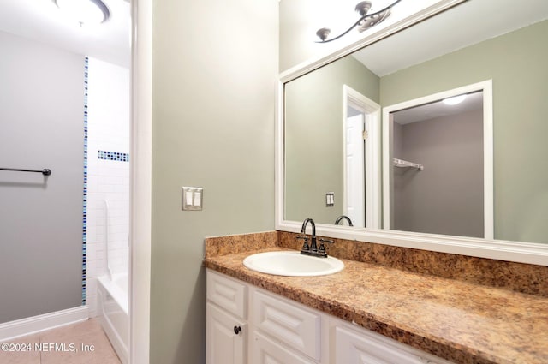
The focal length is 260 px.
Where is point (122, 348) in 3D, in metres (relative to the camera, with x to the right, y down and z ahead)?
(-1.02, 1.11, 1.73)

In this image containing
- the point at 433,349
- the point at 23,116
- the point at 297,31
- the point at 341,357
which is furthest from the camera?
the point at 23,116

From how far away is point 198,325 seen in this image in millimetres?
1280

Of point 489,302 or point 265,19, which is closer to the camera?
point 489,302

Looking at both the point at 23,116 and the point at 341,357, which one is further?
the point at 23,116

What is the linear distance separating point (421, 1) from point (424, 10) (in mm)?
47

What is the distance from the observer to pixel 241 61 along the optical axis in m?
1.51

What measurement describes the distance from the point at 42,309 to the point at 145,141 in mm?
2116

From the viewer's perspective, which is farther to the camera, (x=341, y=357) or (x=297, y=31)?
(x=297, y=31)

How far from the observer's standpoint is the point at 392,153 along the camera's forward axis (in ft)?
3.98

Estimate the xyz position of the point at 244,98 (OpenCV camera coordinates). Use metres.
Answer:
(-0.17, -0.49, 1.52)

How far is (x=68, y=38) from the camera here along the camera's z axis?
2.17 m

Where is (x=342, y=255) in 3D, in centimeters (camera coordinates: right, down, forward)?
(35, 37, 131)

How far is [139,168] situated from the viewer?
1117 millimetres

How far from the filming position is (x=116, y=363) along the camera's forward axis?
5.67 feet

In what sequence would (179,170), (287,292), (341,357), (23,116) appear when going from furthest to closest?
(23,116) > (179,170) > (287,292) > (341,357)

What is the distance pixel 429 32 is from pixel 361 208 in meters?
0.82

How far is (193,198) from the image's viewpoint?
1.27 m

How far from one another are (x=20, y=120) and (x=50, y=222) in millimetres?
869

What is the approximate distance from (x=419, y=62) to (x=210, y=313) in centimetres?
150

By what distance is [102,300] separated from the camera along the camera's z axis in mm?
2215

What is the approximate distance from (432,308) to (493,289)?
334mm

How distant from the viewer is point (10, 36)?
2.10 metres
